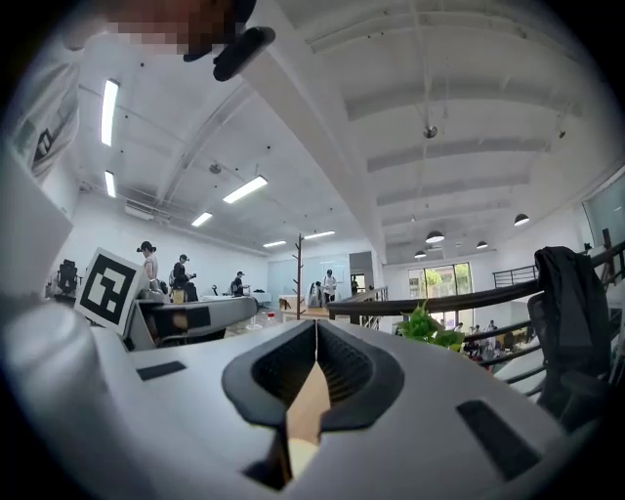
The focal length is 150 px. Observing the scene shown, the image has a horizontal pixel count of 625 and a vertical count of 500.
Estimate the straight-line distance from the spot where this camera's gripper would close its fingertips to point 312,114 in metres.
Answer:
1.151

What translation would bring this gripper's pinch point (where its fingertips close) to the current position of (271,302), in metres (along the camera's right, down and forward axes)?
(-2.046, 2.475, 6.417)

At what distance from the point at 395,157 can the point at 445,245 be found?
211.87 inches

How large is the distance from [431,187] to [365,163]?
7.708ft

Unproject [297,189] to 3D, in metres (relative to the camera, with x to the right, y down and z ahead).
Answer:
(-0.527, -1.654, 4.010)

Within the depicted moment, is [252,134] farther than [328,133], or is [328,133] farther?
[252,134]

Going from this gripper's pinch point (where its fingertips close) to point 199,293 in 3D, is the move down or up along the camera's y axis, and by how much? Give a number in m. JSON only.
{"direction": "down", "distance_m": 1.699}

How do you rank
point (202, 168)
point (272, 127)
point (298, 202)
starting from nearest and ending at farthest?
point (272, 127)
point (202, 168)
point (298, 202)

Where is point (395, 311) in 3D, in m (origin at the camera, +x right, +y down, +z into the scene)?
(0.426, 0.339, 0.708)

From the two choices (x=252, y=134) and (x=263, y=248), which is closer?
(x=252, y=134)

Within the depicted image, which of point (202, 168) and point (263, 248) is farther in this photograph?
point (263, 248)

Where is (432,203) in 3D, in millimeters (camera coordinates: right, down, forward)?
(3951, -1519, 4163)

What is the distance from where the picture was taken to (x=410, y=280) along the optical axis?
21.213 ft

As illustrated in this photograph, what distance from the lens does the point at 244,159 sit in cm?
278.0

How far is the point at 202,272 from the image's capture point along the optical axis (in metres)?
4.995

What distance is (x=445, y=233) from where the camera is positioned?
5639mm

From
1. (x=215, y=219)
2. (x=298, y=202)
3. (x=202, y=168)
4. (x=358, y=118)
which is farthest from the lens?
(x=215, y=219)

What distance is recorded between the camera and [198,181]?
10.377 ft

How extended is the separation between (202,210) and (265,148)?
3785 mm

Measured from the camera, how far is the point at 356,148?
2.651 m

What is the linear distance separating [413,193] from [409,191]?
172mm

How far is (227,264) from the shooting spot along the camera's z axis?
592.8 cm

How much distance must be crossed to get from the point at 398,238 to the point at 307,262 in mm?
4669

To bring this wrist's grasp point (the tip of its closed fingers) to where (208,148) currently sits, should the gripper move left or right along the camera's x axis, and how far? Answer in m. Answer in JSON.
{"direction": "left", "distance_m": 2.199}

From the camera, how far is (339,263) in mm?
5993

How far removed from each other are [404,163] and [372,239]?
1.989m

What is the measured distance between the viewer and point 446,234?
5.605 m
